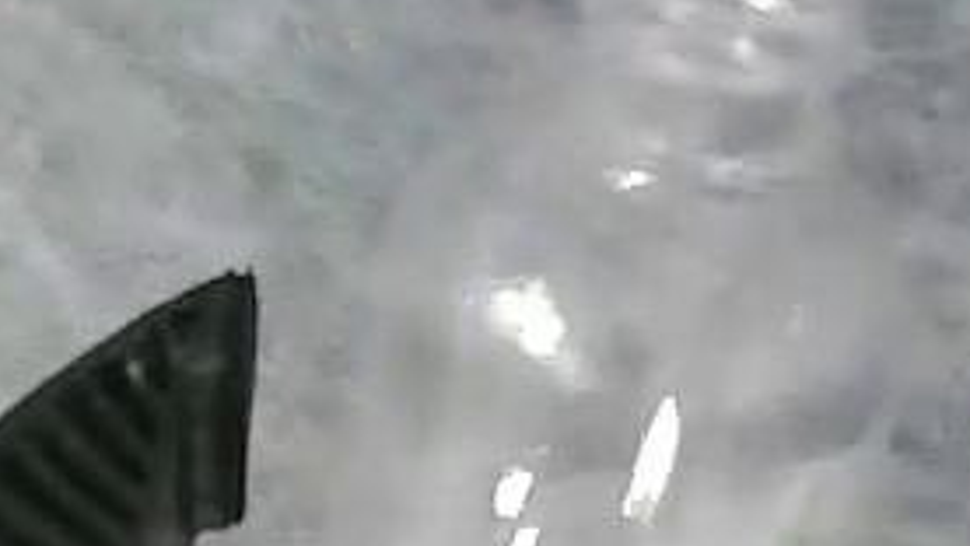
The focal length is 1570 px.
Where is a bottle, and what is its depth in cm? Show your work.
Location: (635, 351)
Endpoints: (370, 385), (870, 474)
Size in the image = sqrt((870 - 370)^2 + (474 - 385)^2) = 508 px
Physical size: about 5.0 cm
Depth = focal length * physical size / size in the image = 1570 * 5.0 / 508 = 15.5 cm
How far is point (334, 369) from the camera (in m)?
0.158
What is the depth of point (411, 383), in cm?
15.8
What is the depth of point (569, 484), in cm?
16.1
